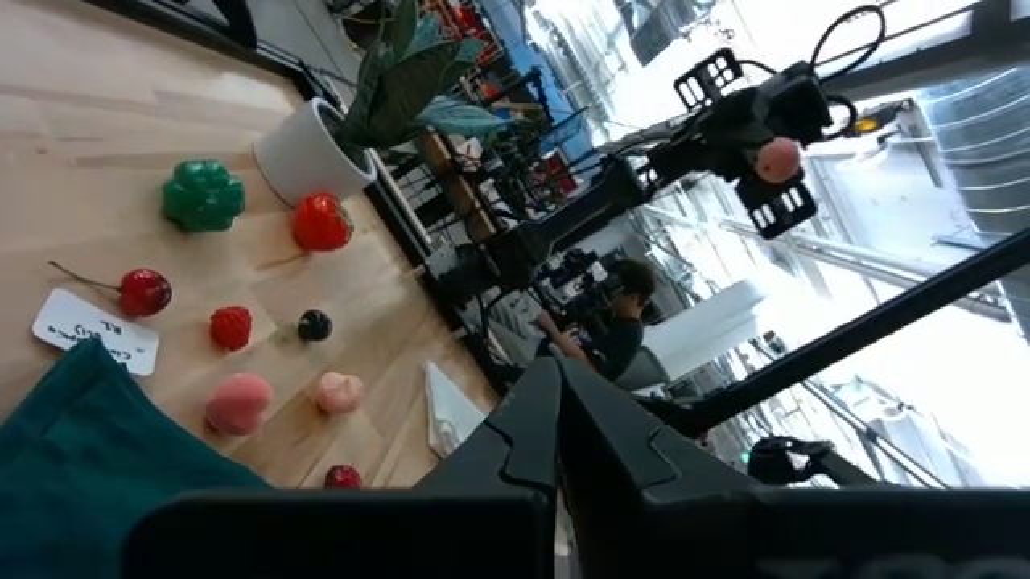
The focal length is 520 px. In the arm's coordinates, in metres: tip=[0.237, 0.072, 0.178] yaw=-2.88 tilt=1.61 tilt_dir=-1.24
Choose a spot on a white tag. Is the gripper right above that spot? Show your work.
White tag: at (73, 320)
Spot straight below the gripper: below the image
Offset right in the image ≈ -0.090 m
Offset up in the image ≈ 0.128 m
Image right, in the arm's axes = (cos(yaw), sin(yaw)) = (cos(-2.88), sin(-2.88)) = (-0.966, -0.259)
Image up, in the arm's axes = (-sin(yaw), cos(yaw)) = (0.259, -0.966)
Move = offset right × image right + offset up × image up = -0.090 × (-0.966, -0.259) + 0.128 × (0.259, -0.966) = (0.120, -0.100) m
Target = tip + move = (0.237, 0.072) + (0.120, -0.100) = (0.357, -0.028) m
Length of the move = √(0.120² + (-0.100)²) = 0.156 m
Lined up (within 0.02 m)? 0.156 ≥ 0.02, so no
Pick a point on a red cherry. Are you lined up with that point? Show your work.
Red cherry: at (145, 290)
Spot straight below the gripper: below the image
Offset right in the image ≈ -0.089 m
Offset up in the image ≈ 0.159 m
Image right, in the arm's axes = (cos(yaw), sin(yaw)) = (cos(-2.88), sin(-2.88)) = (-0.966, -0.259)
Image up, in the arm's axes = (-sin(yaw), cos(yaw)) = (0.259, -0.966)
Move = offset right × image right + offset up × image up = -0.089 × (-0.966, -0.259) + 0.159 × (0.259, -0.966) = (0.127, -0.131) m
Target = tip + move = (0.237, 0.072) + (0.127, -0.131) = (0.364, -0.059) m
Length of the move = √(0.127² + (-0.131)²) = 0.182 m
Lined up (within 0.02 m)? 0.182 ≥ 0.02, so no
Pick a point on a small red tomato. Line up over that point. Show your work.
Small red tomato: at (324, 225)
Spot straight below the gripper: below the image
Offset right in the image ≈ -0.083 m
Offset up in the image ≈ 0.372 m
Image right, in the arm's axes = (cos(yaw), sin(yaw)) = (cos(-2.88), sin(-2.88)) = (-0.966, -0.259)
Image up, in the arm's axes = (-sin(yaw), cos(yaw)) = (0.259, -0.966)
Move = offset right × image right + offset up × image up = -0.083 × (-0.966, -0.259) + 0.372 × (0.259, -0.966) = (0.177, -0.338) m
Target = tip + move = (0.237, 0.072) + (0.177, -0.338) = (0.414, -0.266) m
Length of the move = √(0.177² + (-0.338)²) = 0.382 m
Lined up before the move (within 0.02 m)? 0.382 ≥ 0.02, so no
